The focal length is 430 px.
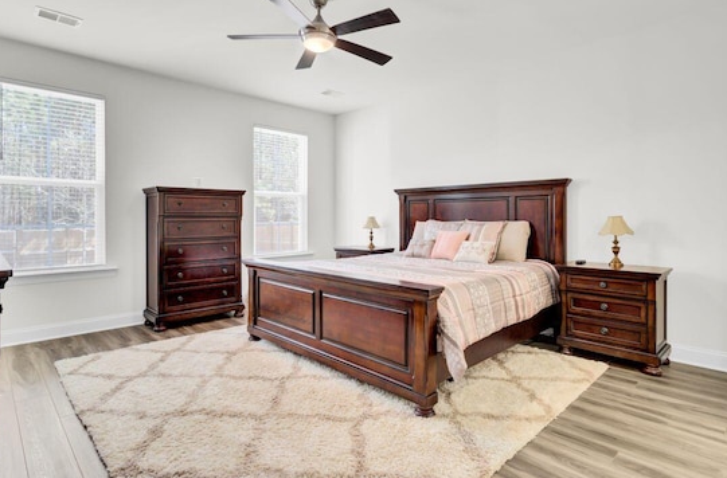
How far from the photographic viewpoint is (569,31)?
3687 millimetres

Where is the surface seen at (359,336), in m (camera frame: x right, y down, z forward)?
(-0.03, 0.67, 2.93)

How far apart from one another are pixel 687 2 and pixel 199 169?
4884 millimetres

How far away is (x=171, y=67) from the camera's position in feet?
14.7

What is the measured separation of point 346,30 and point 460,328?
6.78ft

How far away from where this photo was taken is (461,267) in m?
3.69

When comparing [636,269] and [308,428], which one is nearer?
[308,428]

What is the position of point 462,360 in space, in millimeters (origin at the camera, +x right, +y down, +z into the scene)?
(577, 707, 2502)

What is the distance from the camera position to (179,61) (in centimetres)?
429

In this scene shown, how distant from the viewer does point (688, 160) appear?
347 centimetres

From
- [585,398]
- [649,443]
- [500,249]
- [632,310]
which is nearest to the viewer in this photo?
[649,443]

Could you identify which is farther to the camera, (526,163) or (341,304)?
(526,163)

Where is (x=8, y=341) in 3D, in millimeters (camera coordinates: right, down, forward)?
(-3188, 922, 3779)

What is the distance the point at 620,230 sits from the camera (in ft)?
11.5

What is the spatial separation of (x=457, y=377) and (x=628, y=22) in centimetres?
324

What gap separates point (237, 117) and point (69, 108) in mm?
1834

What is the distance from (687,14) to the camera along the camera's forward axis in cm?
343

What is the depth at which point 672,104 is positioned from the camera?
355 centimetres

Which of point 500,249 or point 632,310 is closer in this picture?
point 632,310

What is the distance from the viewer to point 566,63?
4.11 m

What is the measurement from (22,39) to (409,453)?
4649 mm

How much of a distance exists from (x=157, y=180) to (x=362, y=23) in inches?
125

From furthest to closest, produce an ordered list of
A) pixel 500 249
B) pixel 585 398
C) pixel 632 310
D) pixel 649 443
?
pixel 500 249 > pixel 632 310 > pixel 585 398 > pixel 649 443
